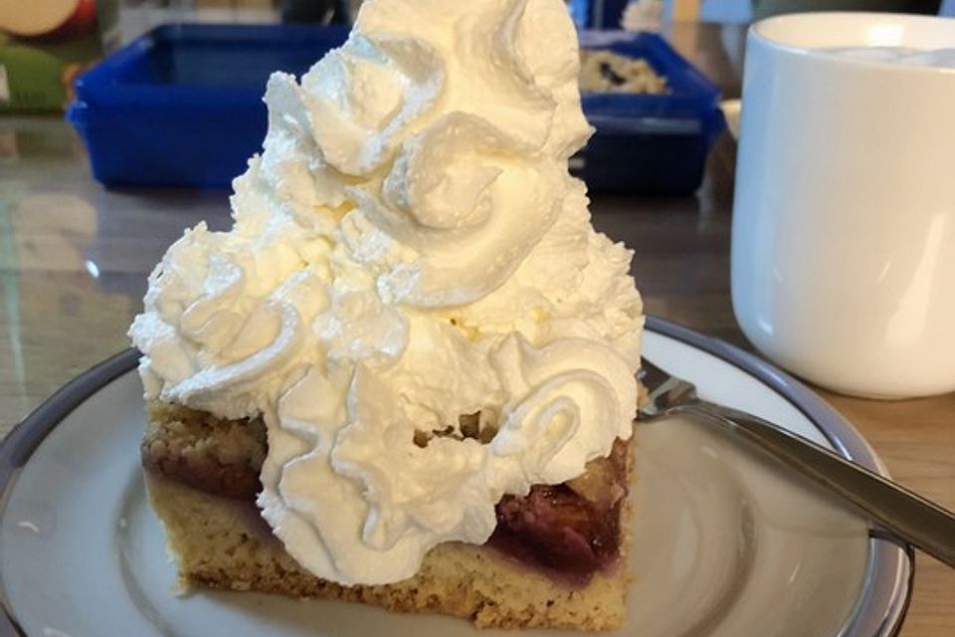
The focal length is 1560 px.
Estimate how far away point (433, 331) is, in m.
0.287
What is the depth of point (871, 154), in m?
0.331
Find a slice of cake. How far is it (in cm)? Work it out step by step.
Pixel: (453, 578)
Endpoints: (150, 495), (628, 574)
Size in the image = √((628 − 150)² + (574 − 495)²) = 484 px
Physical size ≈ 9.0 cm
Distance from the camera = focal length × physical size / size in the image = 1560 × 9.0 / 484 = 29.0 cm
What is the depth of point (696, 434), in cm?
33.6
